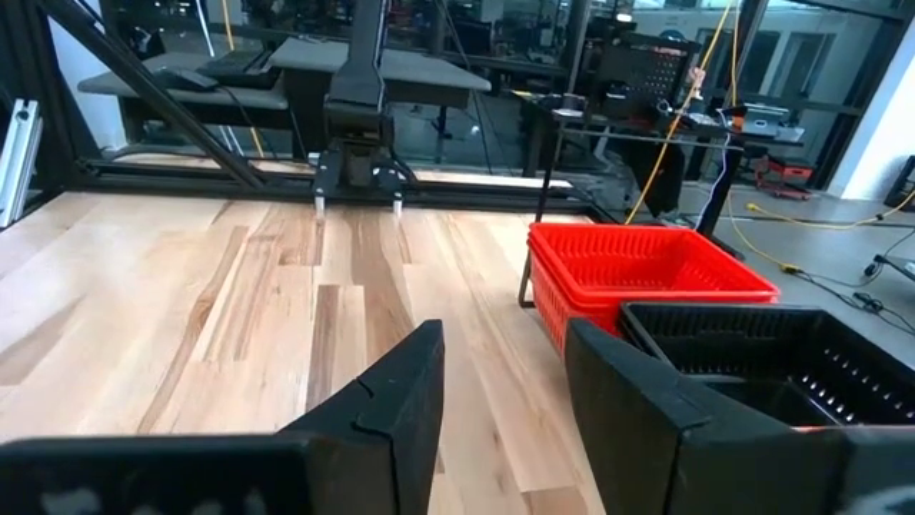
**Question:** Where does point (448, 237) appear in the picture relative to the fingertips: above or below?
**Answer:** above

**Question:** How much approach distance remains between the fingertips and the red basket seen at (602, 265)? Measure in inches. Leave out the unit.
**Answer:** 11.5

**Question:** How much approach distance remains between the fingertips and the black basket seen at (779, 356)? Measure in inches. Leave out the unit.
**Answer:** 6.9

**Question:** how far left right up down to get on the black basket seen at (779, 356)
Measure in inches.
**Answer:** 8.0 to the right; 4.6 down

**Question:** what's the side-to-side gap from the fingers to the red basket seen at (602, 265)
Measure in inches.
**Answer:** 4.4 to the right

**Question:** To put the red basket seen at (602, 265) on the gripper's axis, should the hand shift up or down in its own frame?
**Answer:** down

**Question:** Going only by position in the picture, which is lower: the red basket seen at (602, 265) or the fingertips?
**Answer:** the fingertips

